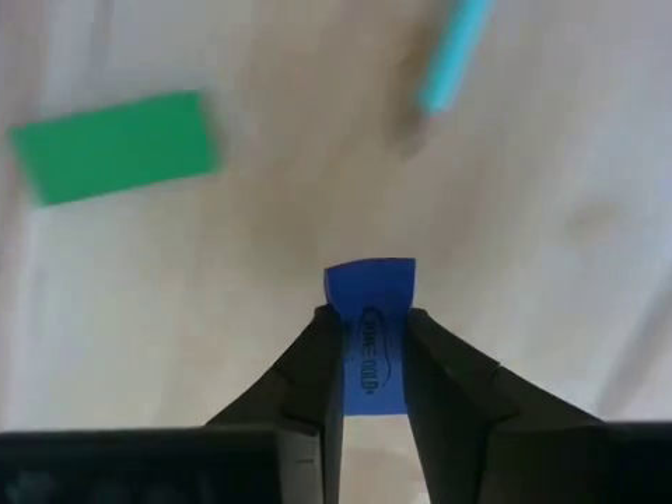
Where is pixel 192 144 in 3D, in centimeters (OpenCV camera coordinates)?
(-3.5, -2.6, 11.0)

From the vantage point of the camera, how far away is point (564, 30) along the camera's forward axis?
0.360 ft

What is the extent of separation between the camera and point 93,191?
11.2 centimetres

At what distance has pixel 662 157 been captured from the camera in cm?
12.1

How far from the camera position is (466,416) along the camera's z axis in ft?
0.220

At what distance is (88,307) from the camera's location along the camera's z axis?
0.415 feet

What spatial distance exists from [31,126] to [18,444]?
99 millimetres

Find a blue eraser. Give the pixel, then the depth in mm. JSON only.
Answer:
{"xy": [370, 336], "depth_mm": 104}

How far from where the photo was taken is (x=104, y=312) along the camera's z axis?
0.127m

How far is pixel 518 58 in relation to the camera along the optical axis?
11.1cm

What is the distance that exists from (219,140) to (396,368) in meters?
0.071

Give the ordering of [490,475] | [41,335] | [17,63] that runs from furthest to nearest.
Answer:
[41,335], [17,63], [490,475]

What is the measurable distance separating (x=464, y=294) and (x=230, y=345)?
0.069 metres

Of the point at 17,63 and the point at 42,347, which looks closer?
the point at 17,63

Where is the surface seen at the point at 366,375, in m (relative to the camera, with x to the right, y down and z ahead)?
(0.007, 0.029, 0.106)

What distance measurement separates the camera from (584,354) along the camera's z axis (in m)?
0.139

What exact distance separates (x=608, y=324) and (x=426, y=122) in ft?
0.275

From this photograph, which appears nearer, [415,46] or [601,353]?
[415,46]
